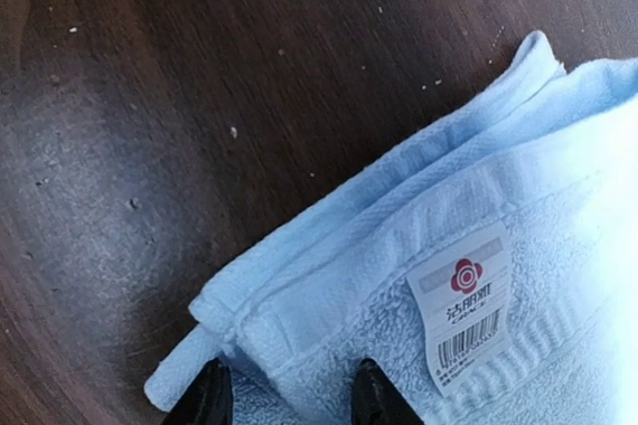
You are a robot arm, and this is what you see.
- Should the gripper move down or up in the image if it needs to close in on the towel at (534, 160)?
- up
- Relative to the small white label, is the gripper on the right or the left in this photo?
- left
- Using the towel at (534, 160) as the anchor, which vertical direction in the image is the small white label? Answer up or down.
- down
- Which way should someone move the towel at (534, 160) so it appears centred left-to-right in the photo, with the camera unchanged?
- left
